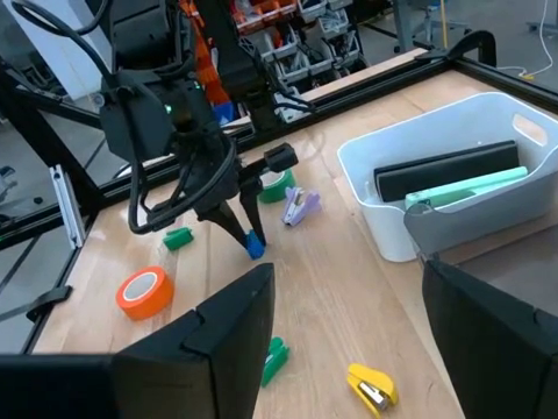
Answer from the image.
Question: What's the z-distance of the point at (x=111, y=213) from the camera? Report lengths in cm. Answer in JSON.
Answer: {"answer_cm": 71.4}

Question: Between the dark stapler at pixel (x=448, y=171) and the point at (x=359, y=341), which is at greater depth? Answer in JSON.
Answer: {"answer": "dark stapler at pixel (x=448, y=171)"}

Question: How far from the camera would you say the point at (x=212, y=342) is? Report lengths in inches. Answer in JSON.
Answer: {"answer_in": 2.5}

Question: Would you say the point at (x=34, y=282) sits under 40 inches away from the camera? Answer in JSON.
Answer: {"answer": false}

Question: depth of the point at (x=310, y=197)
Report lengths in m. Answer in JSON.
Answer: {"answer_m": 0.477}

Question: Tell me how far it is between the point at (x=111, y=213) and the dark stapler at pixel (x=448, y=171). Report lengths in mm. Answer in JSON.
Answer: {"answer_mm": 586}

